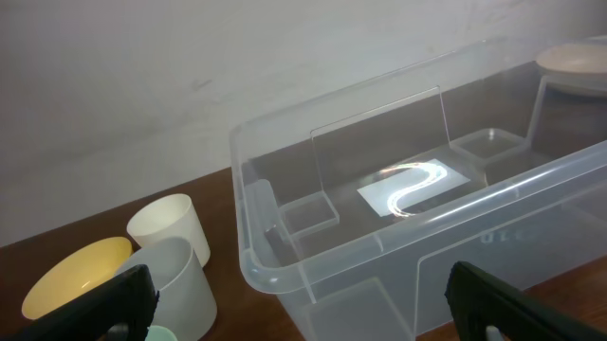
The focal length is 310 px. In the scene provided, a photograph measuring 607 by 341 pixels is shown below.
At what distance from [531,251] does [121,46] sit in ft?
1.982

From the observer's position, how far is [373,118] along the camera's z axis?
417mm

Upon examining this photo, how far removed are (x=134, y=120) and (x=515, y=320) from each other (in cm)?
61.1

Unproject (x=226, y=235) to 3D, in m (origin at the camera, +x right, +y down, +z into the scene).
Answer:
(-0.109, 0.089, 0.428)

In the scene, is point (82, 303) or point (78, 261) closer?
point (82, 303)

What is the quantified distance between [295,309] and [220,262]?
22.3 centimetres

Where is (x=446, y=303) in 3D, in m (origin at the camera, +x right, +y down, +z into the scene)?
(0.105, 0.098, 0.227)

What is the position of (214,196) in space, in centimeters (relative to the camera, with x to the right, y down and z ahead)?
(-15.7, 4.4, 53.6)

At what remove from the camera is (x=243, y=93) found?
56.9 centimetres

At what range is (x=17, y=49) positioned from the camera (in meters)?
0.477

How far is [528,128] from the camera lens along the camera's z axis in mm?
395

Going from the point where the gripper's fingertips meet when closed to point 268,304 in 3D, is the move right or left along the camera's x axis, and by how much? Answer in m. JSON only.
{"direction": "left", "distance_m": 0.035}

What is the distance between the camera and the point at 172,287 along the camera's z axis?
248 millimetres

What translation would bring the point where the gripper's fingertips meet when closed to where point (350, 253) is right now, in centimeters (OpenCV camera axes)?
(2.4, 0.8, 6.2)

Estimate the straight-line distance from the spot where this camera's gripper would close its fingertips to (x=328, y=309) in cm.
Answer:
11.3

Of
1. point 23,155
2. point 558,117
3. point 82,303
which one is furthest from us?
point 23,155

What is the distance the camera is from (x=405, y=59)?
61.2 cm

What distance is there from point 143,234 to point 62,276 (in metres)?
0.127

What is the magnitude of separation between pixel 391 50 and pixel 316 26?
0.157 m

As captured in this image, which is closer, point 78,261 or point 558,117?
point 558,117

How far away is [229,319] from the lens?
306 millimetres

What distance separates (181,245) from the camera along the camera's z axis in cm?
29.6

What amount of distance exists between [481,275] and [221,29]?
0.547 m

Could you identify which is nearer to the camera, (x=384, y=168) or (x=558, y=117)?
(x=558, y=117)

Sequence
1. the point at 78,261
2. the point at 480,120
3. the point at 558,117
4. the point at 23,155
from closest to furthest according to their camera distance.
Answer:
the point at 558,117 → the point at 78,261 → the point at 480,120 → the point at 23,155

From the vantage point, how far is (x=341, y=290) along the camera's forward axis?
185mm

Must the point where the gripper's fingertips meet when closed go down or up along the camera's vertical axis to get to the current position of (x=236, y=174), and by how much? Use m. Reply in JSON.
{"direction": "up", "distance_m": 0.031}
